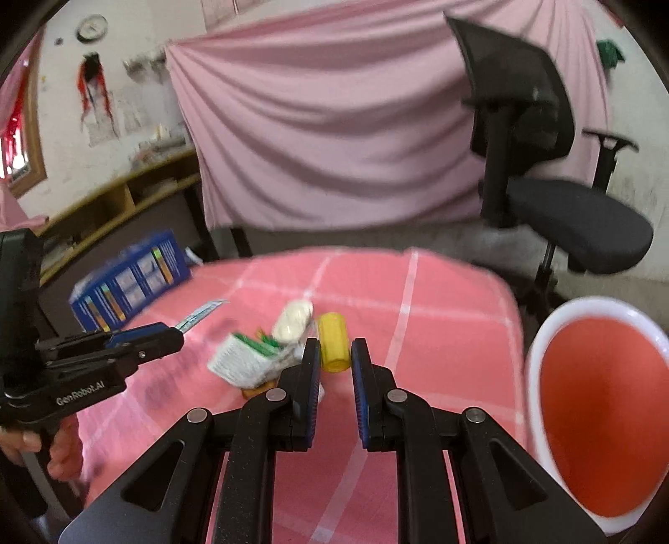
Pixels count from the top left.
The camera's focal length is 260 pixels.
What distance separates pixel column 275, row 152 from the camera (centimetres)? I'd estimate 95.1 centimetres.
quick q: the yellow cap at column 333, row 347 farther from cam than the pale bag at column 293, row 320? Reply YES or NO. NO
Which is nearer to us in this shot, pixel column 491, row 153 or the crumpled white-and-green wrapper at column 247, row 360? The crumpled white-and-green wrapper at column 247, row 360 is nearer the lens.
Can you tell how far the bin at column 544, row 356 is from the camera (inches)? 6.8 inches or so.
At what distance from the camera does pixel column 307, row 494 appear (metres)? About 0.104 metres.
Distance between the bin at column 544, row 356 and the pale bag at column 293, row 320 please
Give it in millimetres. Somewhere around 246 millimetres.
